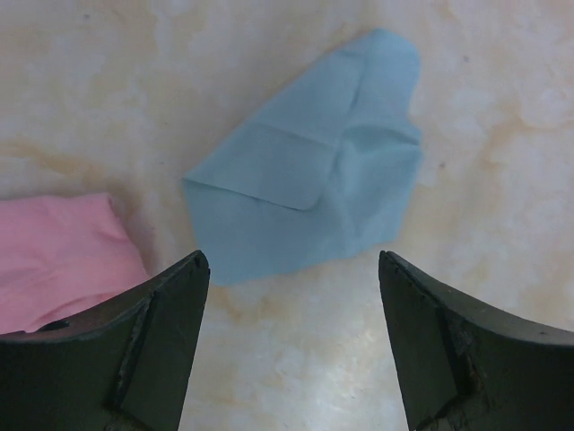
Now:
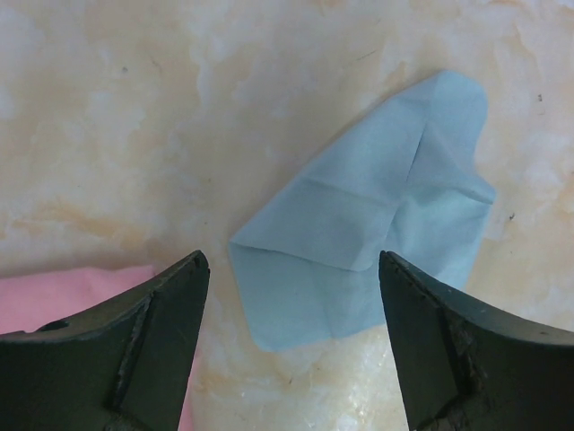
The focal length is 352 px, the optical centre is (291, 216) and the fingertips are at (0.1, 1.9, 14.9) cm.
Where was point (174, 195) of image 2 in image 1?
[132, 135]
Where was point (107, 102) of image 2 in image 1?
[69, 46]
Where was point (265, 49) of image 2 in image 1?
[219, 5]
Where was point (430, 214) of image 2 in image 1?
[367, 158]
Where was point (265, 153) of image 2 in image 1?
[218, 99]
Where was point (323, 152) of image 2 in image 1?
[271, 98]
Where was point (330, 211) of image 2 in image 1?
[277, 153]
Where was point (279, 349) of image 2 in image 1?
[230, 284]
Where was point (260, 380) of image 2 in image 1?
[211, 313]
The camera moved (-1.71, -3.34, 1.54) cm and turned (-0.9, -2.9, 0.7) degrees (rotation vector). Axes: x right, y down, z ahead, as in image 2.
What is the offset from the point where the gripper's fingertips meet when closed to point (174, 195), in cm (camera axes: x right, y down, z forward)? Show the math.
In image 1: (132, 135)
Lens distortion: small
Without the rotation = (132, 135) rotated by (0.9, 2.9, -0.7) degrees = (151, 133)
Shift in y = 133 - 195 = -62 px
Pixels from centre = 133 - 216 = -83 px
Depth = (focal length * move down - pixels from centre * move ahead) / shift = (352 * (-3.34) - (-83) * 1.54) / (-62) = (-1175.68 - (-127.82)) / (-62) = -1047.86 / (-62) = 16.9 cm
Right of the camera = (x - centre x) * depth / focal length = (174 - 291) * 16.9 / 352 = -5.6 cm
Down from the camera = (y - centre y) * depth / focal length = (195 - 216) * 16.9 / 352 = -1.0 cm
Offset = (right, down, depth) - fingertips = (-5.6, -1.0, 16.9) - (0.1, 1.9, 14.9) = (-5.7, -2.9, 2.0) cm
Would closing now pinch that exact spot? no
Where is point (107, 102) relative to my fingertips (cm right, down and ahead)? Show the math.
In image 1: (69, 46)
Lens distortion: small
Without the rotation = (69, 46) rotated by (0.9, 2.9, -0.7) degrees = (90, 47)
Shift in y = 47 - 102 = -55 px
Pixels from centre = 47 - 216 = -169 px
Depth = (focal length * move down - pixels from centre * move ahead) / shift = (352 * (-3.34) - (-169) * 1.54) / (-55) = (-1175.68 - (-260.26)) / (-55) = -915.42 / (-55) = 16.6 cm
Right of the camera: about -8.8 cm
Down from the camera: about -5.4 cm
Offset = (right, down, depth) - fingertips = (-8.8, -5.4, 16.6) - (0.1, 1.9, 14.9) = (-8.9, -7.3, 1.7) cm
Would closing now pinch that exact spot? no
